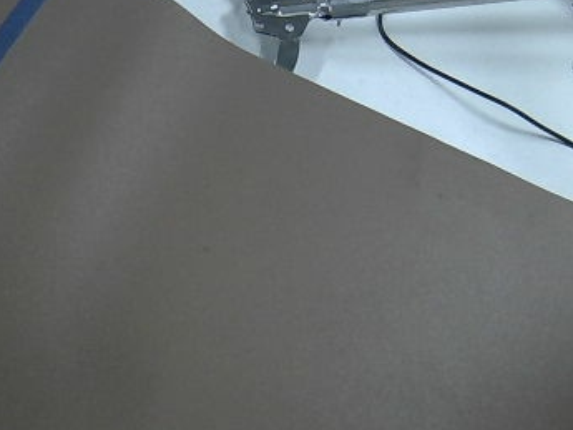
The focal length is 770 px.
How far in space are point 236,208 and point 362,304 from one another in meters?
0.069

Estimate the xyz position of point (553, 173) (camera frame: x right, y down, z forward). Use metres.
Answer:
(0.191, -0.029, 0.573)

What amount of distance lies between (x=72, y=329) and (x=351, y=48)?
0.350 metres

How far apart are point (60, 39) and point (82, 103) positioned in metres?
0.037

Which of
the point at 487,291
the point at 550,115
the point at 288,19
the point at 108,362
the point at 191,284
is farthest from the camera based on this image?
the point at 550,115

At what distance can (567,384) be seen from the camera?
1.145 ft

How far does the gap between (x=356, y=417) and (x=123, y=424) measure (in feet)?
0.306

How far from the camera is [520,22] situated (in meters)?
0.649

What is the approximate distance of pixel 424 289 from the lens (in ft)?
1.150

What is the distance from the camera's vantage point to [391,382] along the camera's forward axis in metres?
0.320

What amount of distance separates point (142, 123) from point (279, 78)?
7.8 cm

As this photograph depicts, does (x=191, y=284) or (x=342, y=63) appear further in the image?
(x=342, y=63)

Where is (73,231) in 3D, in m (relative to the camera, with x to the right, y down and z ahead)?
(-0.086, 0.007, 0.308)

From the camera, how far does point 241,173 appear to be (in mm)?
351

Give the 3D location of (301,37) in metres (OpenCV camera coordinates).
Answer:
(0.010, -0.125, 0.558)

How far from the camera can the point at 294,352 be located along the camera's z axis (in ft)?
1.026

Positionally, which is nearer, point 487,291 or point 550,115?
point 487,291

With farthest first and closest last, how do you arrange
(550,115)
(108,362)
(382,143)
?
(550,115)
(382,143)
(108,362)

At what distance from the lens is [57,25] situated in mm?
360

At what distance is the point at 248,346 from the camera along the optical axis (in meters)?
0.307

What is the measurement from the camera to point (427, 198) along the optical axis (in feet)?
1.242

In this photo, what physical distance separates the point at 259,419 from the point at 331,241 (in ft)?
0.299

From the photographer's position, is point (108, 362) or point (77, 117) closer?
point (108, 362)
